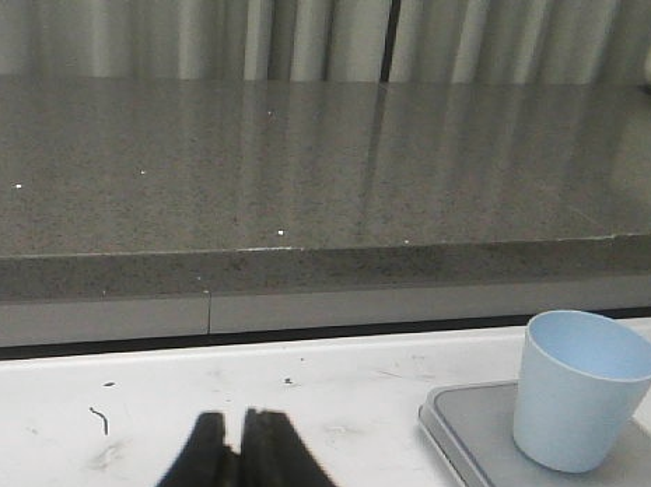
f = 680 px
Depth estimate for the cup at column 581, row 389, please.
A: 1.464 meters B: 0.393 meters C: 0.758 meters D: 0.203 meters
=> B
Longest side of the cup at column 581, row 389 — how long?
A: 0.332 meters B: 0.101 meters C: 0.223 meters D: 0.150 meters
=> B
